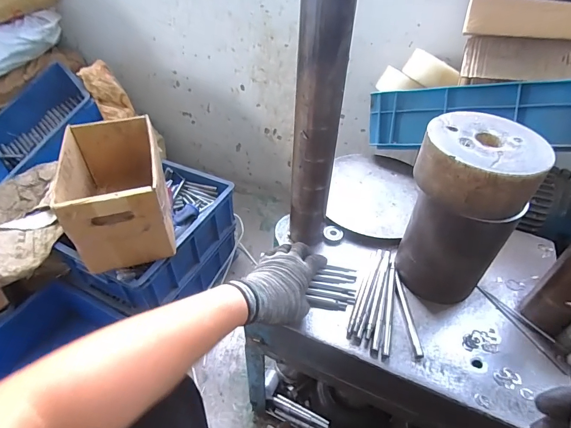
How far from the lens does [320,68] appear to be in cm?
43.6

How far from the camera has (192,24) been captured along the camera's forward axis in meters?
1.131

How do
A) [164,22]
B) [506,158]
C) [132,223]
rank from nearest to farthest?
[506,158] → [132,223] → [164,22]

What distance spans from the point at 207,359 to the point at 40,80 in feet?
3.626

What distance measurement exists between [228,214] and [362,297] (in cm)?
57.8

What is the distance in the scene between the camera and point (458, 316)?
0.550 m

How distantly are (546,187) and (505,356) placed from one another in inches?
17.76

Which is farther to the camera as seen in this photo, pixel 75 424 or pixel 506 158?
pixel 506 158

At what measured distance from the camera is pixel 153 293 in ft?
2.701

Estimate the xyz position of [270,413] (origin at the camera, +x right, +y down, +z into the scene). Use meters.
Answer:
(-0.035, 0.460, 0.816)

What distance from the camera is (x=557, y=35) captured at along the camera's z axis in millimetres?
634

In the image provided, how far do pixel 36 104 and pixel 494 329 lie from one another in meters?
1.525

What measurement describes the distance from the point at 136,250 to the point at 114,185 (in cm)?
27.4

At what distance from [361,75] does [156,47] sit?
2.381 feet

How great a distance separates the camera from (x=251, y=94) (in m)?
1.213

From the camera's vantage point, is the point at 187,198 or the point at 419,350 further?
the point at 187,198

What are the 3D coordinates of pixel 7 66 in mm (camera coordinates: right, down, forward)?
(-898, -476, 1144)

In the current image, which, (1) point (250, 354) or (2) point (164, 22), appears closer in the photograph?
(1) point (250, 354)

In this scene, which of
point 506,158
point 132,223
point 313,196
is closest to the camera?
point 506,158

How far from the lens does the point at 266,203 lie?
136.8 centimetres

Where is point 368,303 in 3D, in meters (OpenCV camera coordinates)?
(0.128, 0.138, 0.547)

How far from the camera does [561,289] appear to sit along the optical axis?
0.492m

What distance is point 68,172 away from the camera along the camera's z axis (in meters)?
0.755
